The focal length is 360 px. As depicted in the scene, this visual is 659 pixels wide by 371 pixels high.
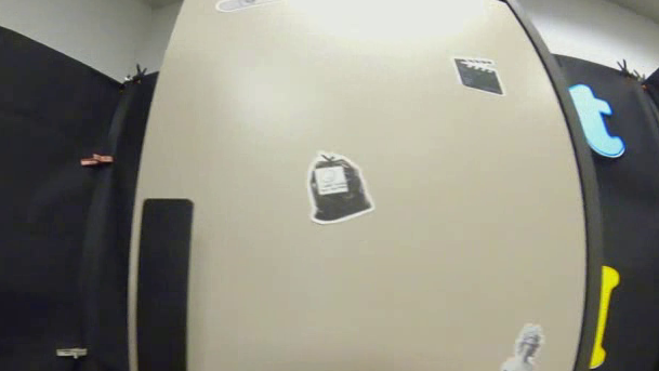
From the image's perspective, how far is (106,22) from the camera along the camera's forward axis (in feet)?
3.917

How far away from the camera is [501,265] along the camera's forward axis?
25.4 centimetres

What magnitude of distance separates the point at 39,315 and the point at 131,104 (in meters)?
0.873

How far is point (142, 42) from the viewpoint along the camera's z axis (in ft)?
4.287

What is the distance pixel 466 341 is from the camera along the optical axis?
0.240 m

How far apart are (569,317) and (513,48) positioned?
0.294 metres

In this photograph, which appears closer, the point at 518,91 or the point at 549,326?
the point at 549,326

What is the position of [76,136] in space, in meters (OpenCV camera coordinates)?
(-0.805, -0.232, 0.915)

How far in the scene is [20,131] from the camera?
712 mm

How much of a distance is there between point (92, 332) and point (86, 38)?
52.33 inches

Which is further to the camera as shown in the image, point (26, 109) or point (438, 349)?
point (26, 109)

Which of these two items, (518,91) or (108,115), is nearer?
(518,91)

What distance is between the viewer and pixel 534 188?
0.267 meters

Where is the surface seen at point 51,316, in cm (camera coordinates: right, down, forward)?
(-79.4, 38.5, 68.8)

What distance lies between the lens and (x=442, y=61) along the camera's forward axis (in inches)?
12.79

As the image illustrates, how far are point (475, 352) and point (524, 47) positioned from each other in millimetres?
339

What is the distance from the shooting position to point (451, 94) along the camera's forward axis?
31.1 centimetres

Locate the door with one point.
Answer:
(381, 292)
